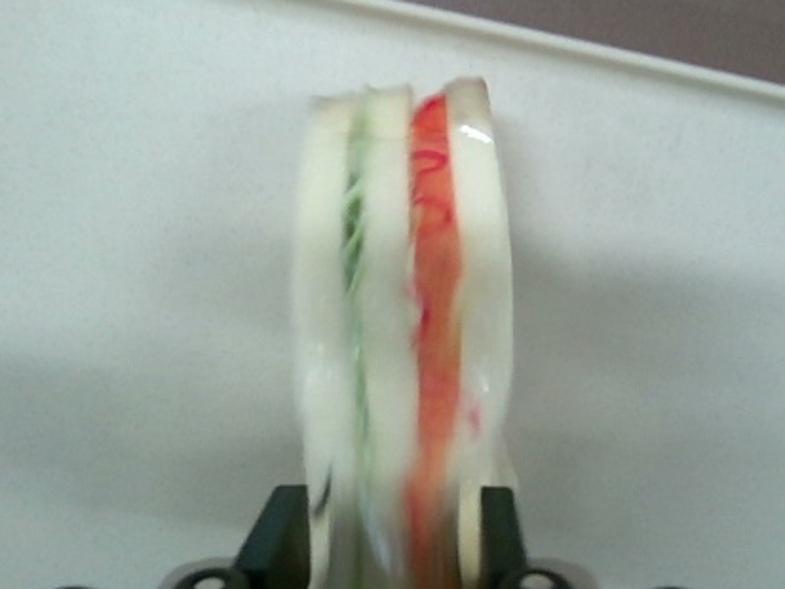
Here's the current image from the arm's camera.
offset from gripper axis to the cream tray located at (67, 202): Left: 10.4 centimetres / up: 6.7 centimetres
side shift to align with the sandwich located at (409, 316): Right: 0.3 centimetres
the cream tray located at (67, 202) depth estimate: 22.3 centimetres
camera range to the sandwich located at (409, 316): 15.9 centimetres
